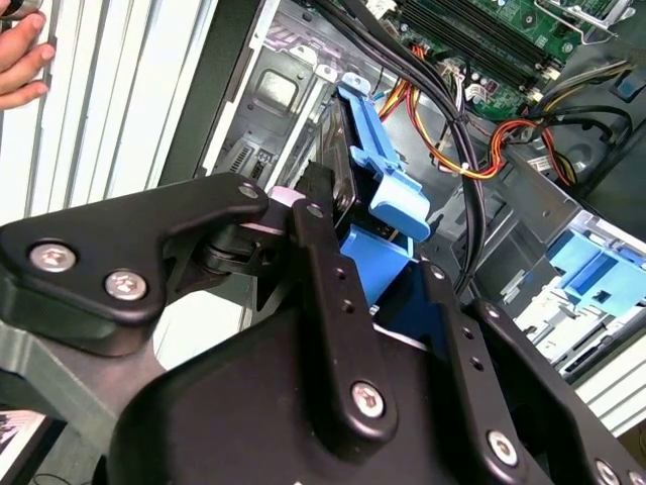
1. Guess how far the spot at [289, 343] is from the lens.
About 7.7 cm
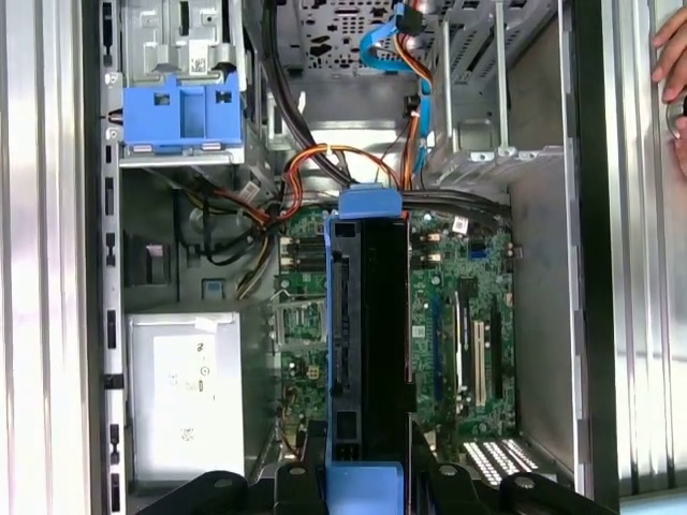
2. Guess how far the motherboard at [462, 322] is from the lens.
About 37.2 cm
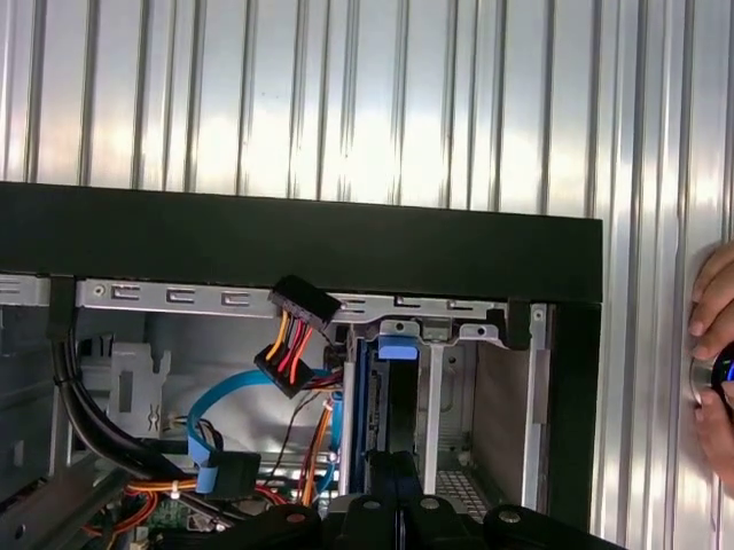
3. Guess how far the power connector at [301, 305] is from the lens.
About 16.5 cm
